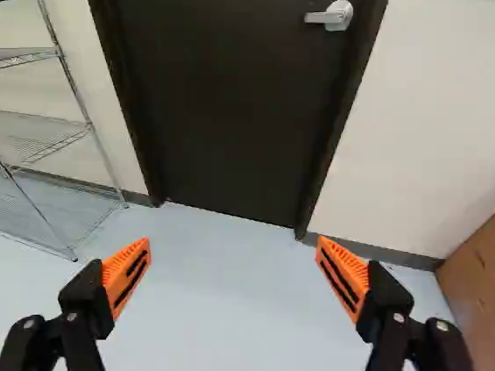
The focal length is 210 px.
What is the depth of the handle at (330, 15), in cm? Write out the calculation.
Physical size ≈ 14.2 cm
Endpoints: (305, 15), (352, 15)
Size in the image = 352 - 305 = 47 px
Distance = focal length · physical size / size in the image = 210 · 14.2 / 47 = 63.4 cm
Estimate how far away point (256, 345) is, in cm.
80.6
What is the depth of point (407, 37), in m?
0.59
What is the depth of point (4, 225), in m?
1.22
